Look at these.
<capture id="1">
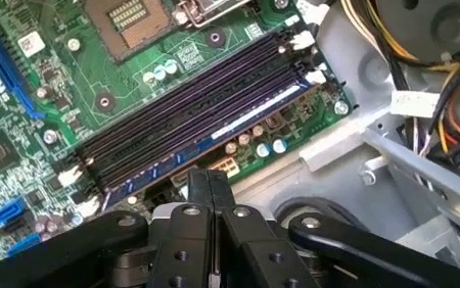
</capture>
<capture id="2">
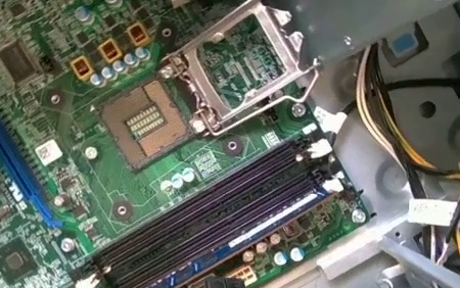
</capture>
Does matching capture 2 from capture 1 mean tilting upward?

Yes

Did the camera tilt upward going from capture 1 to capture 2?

Yes

